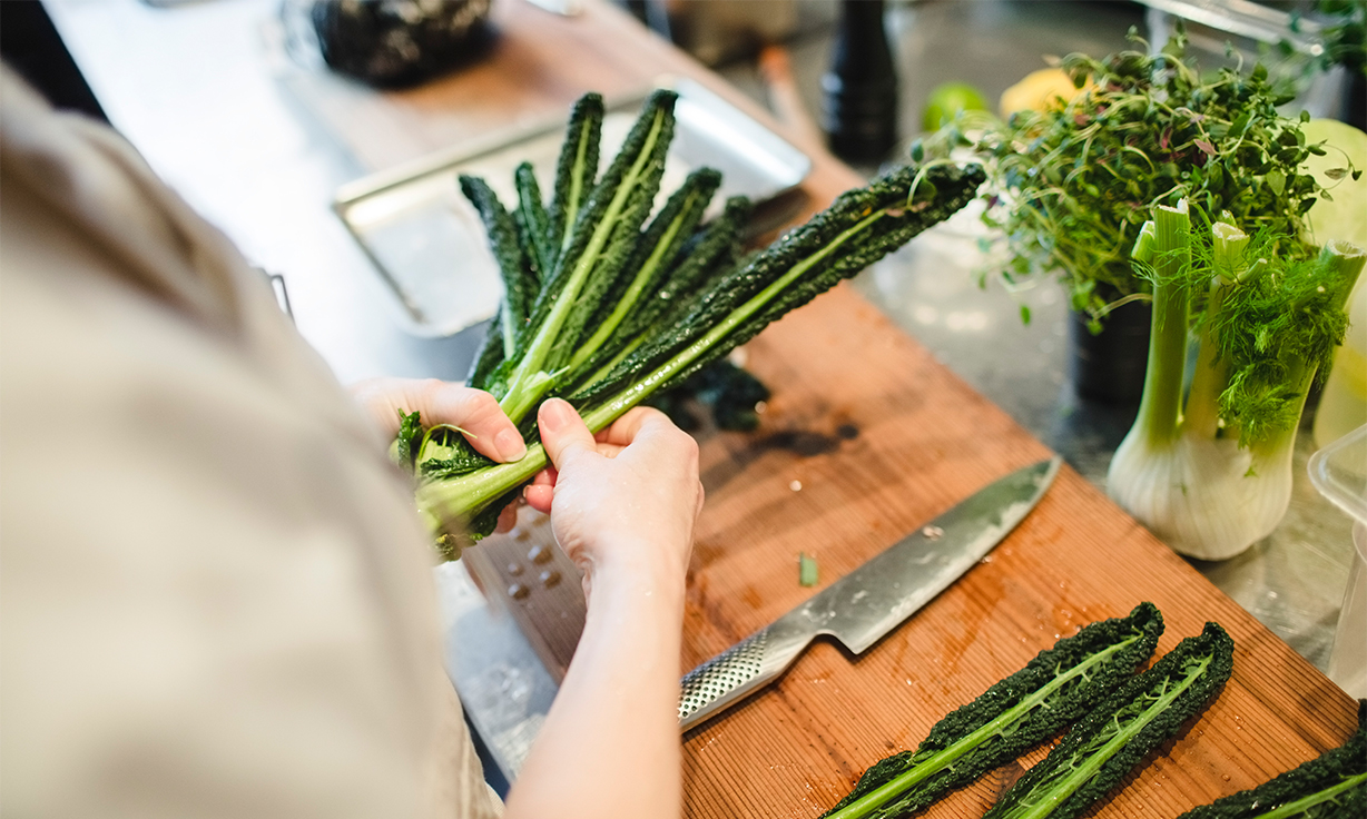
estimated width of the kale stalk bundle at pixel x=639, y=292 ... 154 mm.
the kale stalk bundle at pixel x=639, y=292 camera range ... 647 mm.
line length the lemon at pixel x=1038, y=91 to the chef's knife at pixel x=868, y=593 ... 443 mm.
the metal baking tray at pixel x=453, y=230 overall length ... 336 mm.
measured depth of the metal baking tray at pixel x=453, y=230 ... 825 mm.
